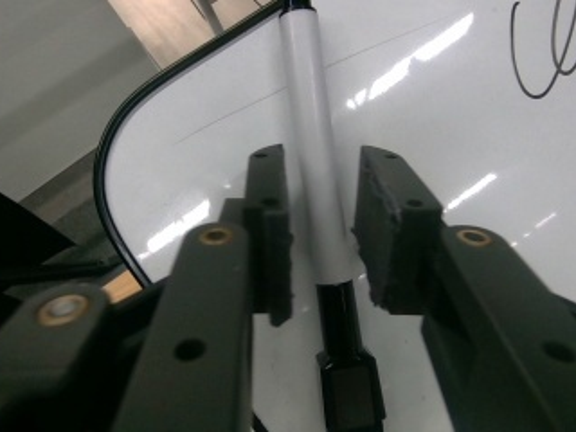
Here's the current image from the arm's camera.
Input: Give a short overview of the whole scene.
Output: Two dark gripper fingers reach over a glossy white surface with a black edge, on either side of a white and black rod. Bright light reflects off the surface in streaks, and dark curved lines appear at the top right. Part of the floor is visible at the upper left.
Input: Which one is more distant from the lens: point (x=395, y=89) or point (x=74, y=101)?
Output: Point (x=74, y=101), it's more distant.
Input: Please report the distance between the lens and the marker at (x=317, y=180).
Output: The camera is 99 millimeters from the marker at (x=317, y=180).
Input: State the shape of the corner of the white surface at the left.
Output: Rounded
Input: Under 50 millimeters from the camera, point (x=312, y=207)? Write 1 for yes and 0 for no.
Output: 0
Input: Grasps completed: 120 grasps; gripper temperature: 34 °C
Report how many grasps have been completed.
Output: 120 grasps have been completed.
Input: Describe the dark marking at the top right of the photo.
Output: Thin, looping curved lines
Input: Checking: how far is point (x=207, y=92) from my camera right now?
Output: Around 110 millimeters.
